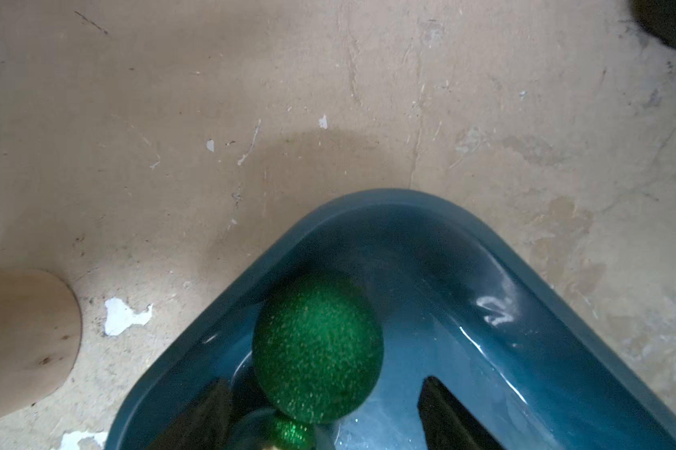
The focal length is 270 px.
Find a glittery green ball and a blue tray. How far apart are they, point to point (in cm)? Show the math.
Glittery green ball: at (317, 342), depth ≈ 10.1 cm
Blue tray: at (478, 325), depth ≈ 14.1 cm
Gap across the image ≈ 8.3 cm
Depth gap = 14.1 − 10.1 = 4.0 cm
Straight-line distance = √(gap across the image² + depth gap²) = √(8.3² + 4.0²) = 9.2 cm
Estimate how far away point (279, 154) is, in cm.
16.7
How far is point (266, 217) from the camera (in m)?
0.163
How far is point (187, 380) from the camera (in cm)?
10.8
